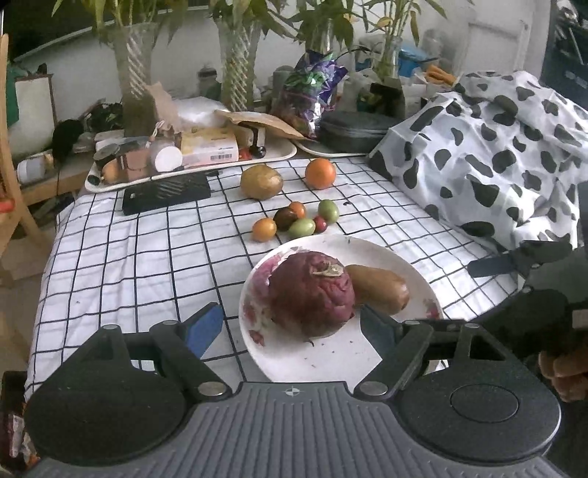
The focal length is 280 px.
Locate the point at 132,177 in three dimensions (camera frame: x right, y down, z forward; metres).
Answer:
(-0.270, -0.115, 0.399)

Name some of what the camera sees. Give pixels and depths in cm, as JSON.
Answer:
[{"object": "cow-spotted cloth", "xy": [496, 158], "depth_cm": 46.9}, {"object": "purple vegetable", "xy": [311, 294], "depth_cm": 20.8}, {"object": "flat black case", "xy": [165, 193], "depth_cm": 39.8}, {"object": "cluttered tray", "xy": [279, 156], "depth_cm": 52.7}]

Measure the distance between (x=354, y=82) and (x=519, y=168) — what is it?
492mm

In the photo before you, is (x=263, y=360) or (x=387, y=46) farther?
(x=387, y=46)

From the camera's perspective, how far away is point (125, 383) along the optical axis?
0.182 feet

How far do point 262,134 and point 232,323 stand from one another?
41.3 cm

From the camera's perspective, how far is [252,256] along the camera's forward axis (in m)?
0.33

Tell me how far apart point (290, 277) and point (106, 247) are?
0.27 metres

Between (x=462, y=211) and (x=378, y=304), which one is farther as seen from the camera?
(x=462, y=211)

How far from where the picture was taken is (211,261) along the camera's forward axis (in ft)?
1.04

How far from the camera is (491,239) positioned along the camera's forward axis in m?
0.37

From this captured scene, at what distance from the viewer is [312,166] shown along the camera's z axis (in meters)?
0.44

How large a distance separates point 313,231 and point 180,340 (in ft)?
0.93

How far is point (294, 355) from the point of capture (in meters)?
0.23

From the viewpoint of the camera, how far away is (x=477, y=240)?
0.39 metres

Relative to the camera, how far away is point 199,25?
0.75 metres

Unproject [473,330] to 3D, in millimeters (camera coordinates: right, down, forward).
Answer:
(68, 32, 82)

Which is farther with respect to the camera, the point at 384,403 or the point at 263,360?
the point at 263,360
